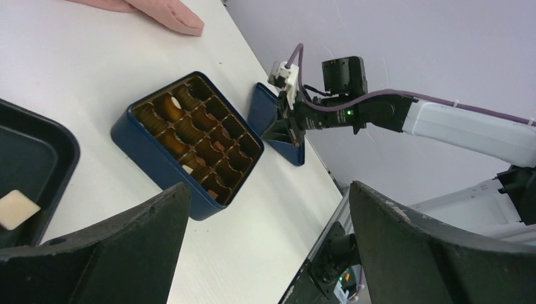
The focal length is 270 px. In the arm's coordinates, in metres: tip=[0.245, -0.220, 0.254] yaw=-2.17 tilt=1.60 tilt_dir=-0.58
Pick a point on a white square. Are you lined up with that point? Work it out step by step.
White square: pixel (19, 208)
Where the gripper would land if lowered vertically: (108, 284)
Gap right in the image ≈ -0.101 m
Gap up in the image ≈ 0.041 m
Image right, in the arm's axes = (cos(yaw), sin(yaw)) = (cos(-2.17), sin(-2.17)) = (-0.564, -0.826)
Image up, in the arm's axes = (-sin(yaw), cos(yaw)) = (0.826, -0.564)
Move = gap right × image right + gap up × image up = -0.101 × (-0.564, -0.826) + 0.041 × (0.826, -0.564) = (0.091, 0.060) m
Target = tip + move = (0.245, -0.220) + (0.091, 0.060) = (0.336, -0.160) m
Length of the move = √(0.091² + 0.060²) = 0.109 m
Lined up (within 0.02 m)? 0.109 ≥ 0.02, so no
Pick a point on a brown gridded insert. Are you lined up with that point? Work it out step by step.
Brown gridded insert: pixel (184, 115)
Where the gripper would land if lowered vertically: (108, 284)
Gap right in the image ≈ 0.008 m
Gap up in the image ≈ 0.229 m
Image right, in the arm's axes = (cos(yaw), sin(yaw)) = (cos(-2.17), sin(-2.17)) = (-0.564, -0.826)
Image up, in the arm's axes = (-sin(yaw), cos(yaw)) = (0.826, -0.564)
Move = gap right × image right + gap up × image up = 0.008 × (-0.564, -0.826) + 0.229 × (0.826, -0.564) = (0.185, -0.136) m
Target = tip + move = (0.245, -0.220) + (0.185, -0.136) = (0.430, -0.356) m
Length of the move = √(0.185² + (-0.136)²) = 0.230 m
Lined up (within 0.02 m)? 0.230 ≥ 0.02, so no
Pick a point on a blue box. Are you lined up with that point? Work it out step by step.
Blue box: pixel (205, 139)
Where the gripper would land if lowered vertically: (108, 284)
Gap right in the image ≈ 0.051 m
Gap up in the image ≈ 0.211 m
Image right, in the arm's axes = (cos(yaw), sin(yaw)) = (cos(-2.17), sin(-2.17)) = (-0.564, -0.826)
Image up, in the arm's axes = (-sin(yaw), cos(yaw)) = (0.826, -0.564)
Move = gap right × image right + gap up × image up = 0.051 × (-0.564, -0.826) + 0.211 × (0.826, -0.564) = (0.146, -0.161) m
Target = tip + move = (0.245, -0.220) + (0.146, -0.161) = (0.391, -0.381) m
Length of the move = √(0.146² + (-0.161)²) = 0.217 m
Lined up (within 0.02 m)? 0.217 ≥ 0.02, so no
